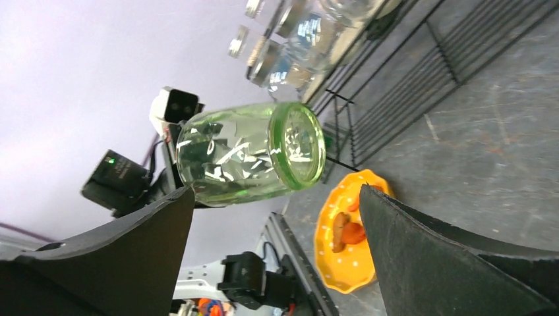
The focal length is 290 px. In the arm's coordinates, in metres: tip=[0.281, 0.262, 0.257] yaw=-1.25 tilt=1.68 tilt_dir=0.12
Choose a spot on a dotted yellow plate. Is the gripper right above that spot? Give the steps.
Dotted yellow plate: pixel (346, 268)
Going straight down, the gripper lands at: (556, 302)
Offset right in the image ≈ -0.214 m
Offset up in the image ≈ 0.142 m
Image right, in the arm's axes = (cos(yaw), sin(yaw)) = (cos(-1.25), sin(-1.25)) = (0.315, -0.949)
Image up, in the arm's axes = (-sin(yaw), cos(yaw)) = (0.949, 0.315)
Move = offset right × image right + offset up × image up = -0.214 × (0.315, -0.949) + 0.142 × (0.949, 0.315) = (0.067, 0.248) m
Goal = tip + move = (0.281, 0.262) + (0.067, 0.248) = (0.348, 0.510) m
Distance to move = √(0.067² + 0.248²) = 0.257 m
Lined up (within 0.02 m)? 0.257 ≥ 0.02, so no
